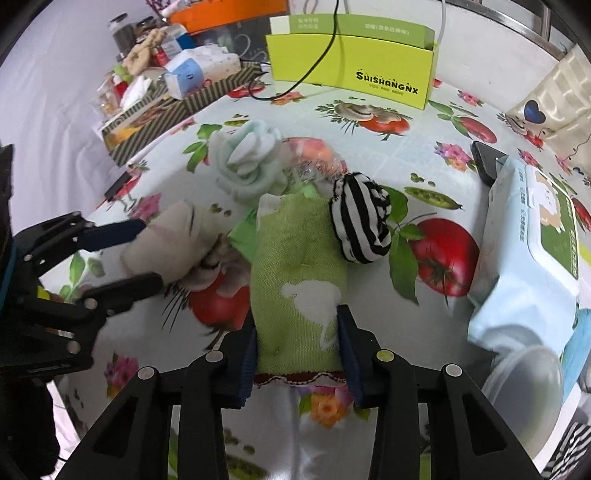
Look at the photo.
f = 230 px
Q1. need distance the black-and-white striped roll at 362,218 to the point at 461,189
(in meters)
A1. Roughly 0.142m

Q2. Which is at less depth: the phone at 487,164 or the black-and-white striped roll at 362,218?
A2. The black-and-white striped roll

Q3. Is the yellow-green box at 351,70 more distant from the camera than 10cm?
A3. Yes

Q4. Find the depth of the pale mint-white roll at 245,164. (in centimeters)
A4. Roughly 14.5cm

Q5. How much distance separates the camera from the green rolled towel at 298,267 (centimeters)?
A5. Roughly 11.5cm

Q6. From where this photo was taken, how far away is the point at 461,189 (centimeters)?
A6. Roughly 17.8cm

